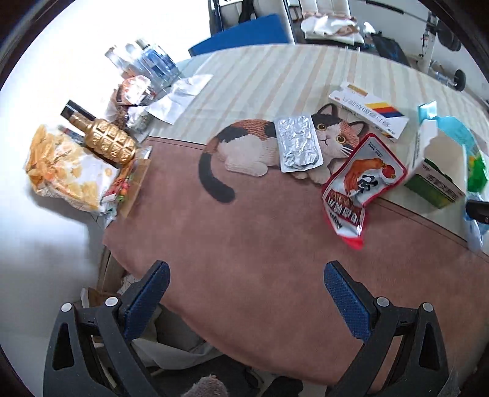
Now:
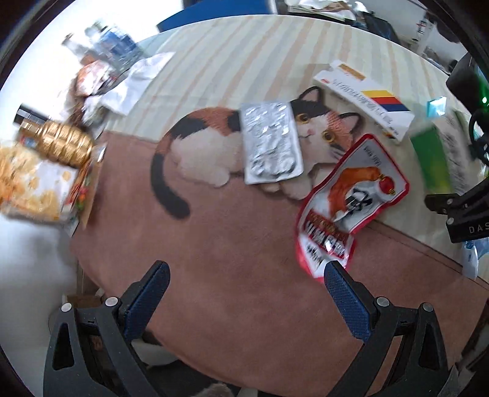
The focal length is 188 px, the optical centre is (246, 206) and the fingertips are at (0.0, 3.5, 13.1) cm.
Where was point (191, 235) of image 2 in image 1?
[234, 215]
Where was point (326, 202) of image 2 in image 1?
[343, 184]
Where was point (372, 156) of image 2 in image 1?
[374, 150]
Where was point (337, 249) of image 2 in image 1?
[353, 219]
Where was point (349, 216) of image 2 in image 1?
[360, 193]
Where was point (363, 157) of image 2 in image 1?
[368, 151]
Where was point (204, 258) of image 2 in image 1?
[245, 234]
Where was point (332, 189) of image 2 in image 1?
[346, 175]
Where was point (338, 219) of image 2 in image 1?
[352, 195]
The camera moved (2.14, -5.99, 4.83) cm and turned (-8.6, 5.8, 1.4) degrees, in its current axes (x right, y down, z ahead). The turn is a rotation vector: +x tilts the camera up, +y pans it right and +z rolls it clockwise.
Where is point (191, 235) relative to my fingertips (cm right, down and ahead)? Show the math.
Same point in image 1: (234, 215)
Lens distortion: small
With the camera's turn undone = (234, 215) rotated by (8.6, -5.8, -1.4) degrees = (214, 187)
Disparity in y = 187 - 235 = -48 px
Pixels from centre = 187 - 206 = -19 px
Depth = (focal length * move down - pixels from centre * move ahead) / disparity = (188 * (-5.99) - (-19) * 4.83) / (-48) = (-1126.12 - (-91.77)) / (-48) = -1034.35 / (-48) = 21.5 cm
Right of the camera ~ -6.5 cm
Down from the camera ~ 3.4 cm
From the fingertips = (right, down, depth) - fingertips = (-6.5, 3.4, 21.5) - (0.0, 3.5, 13.1) = (-6.5, -0.1, 8.4) cm
If I closed now, would that point be between the fingertips? no
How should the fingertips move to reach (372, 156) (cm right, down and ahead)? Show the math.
Same point in image 1: (374, 150)
Lens distortion: too large to triangulate
Depth by eye ~ 15.4 cm
Right of the camera ~ 12.7 cm
Down from the camera ~ -5.1 cm
From the fingertips = (right, down, depth) - fingertips = (12.7, -5.1, 15.4) - (0.0, 3.5, 13.1) = (12.7, -8.6, 2.3) cm
If I closed now, would that point be between the fingertips? no
